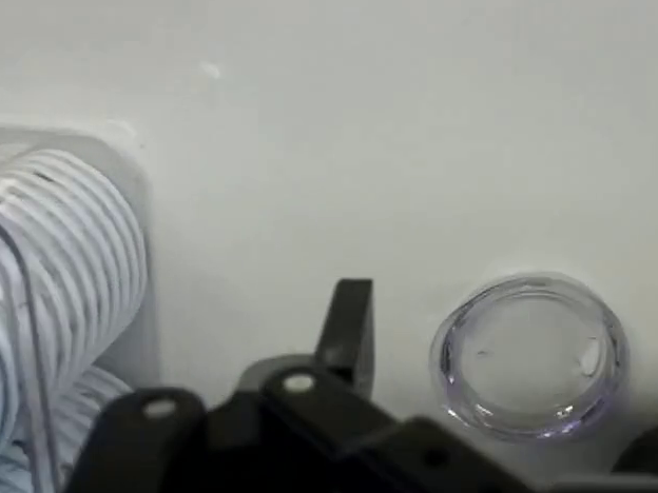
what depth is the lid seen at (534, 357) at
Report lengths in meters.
0.331 m

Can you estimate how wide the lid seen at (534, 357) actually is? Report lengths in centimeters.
8.3 cm

